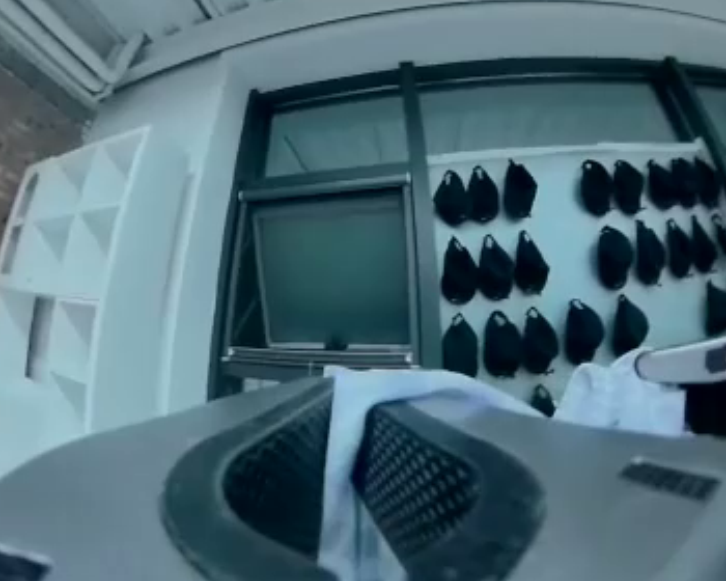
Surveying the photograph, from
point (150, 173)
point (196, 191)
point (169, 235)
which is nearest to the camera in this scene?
point (150, 173)

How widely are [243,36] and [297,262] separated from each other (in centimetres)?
128.5

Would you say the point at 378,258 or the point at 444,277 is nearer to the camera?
the point at 444,277

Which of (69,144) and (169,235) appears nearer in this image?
(169,235)

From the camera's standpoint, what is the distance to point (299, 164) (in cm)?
162.9

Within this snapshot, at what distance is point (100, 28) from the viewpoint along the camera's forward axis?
1.095 metres

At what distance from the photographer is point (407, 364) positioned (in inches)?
47.56

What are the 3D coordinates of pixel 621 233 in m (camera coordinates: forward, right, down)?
(1.132, 1.108, -0.188)

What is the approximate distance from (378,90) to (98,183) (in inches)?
59.01

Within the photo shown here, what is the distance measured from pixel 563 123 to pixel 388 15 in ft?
3.568

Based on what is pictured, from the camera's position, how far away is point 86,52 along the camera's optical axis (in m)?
0.956

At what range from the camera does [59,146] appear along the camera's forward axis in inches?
49.40

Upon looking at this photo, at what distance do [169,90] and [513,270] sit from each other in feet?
6.707

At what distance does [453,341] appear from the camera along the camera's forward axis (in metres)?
1.194

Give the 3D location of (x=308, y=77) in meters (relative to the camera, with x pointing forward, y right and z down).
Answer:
(1.485, -0.302, -1.202)

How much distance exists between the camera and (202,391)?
1253mm

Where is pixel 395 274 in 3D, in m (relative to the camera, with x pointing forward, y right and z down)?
(1.468, 0.151, -0.070)

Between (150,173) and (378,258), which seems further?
(378,258)

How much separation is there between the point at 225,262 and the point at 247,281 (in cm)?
17.6

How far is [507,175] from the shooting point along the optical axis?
4.198 ft

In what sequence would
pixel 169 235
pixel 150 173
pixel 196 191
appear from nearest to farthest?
pixel 150 173, pixel 169 235, pixel 196 191

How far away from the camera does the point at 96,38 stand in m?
1.132

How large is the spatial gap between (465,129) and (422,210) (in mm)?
631
